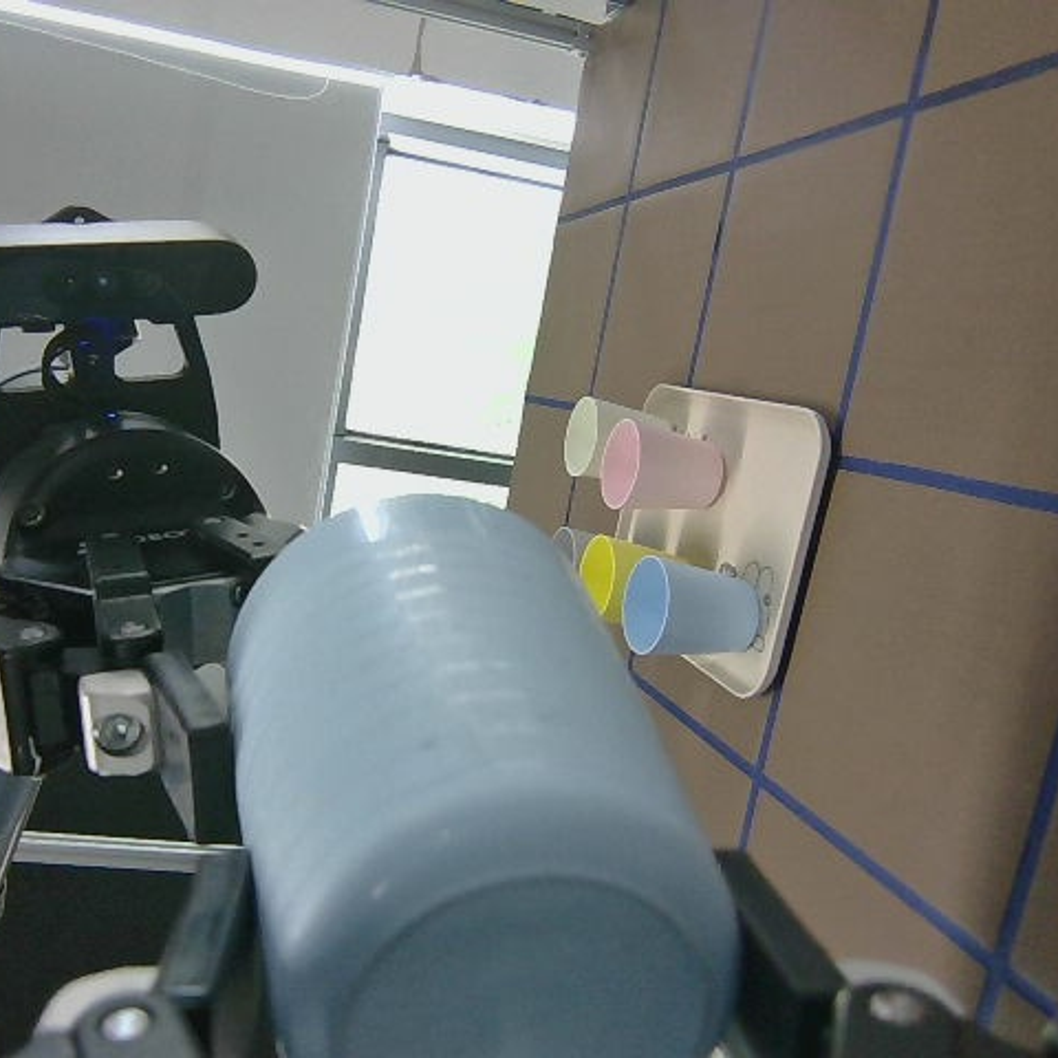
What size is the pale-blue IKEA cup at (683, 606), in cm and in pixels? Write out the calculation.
Real span ≈ 10.1 cm
Endpoints: (624, 606), (759, 606)
Span in pixels = 759 - 624 = 135 px
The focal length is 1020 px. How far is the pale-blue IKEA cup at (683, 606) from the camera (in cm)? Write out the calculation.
Distance from the camera = focal length * real span / span in pixels = 1020 * 10.1 / 135 = 76.3 cm
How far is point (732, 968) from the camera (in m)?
0.118
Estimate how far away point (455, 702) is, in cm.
12.0
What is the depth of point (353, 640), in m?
0.137
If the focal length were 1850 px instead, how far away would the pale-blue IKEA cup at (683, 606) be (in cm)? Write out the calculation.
Distance from the camera = focal length * real span / span in pixels = 1850 * 10.1 / 135 = 138.4 cm
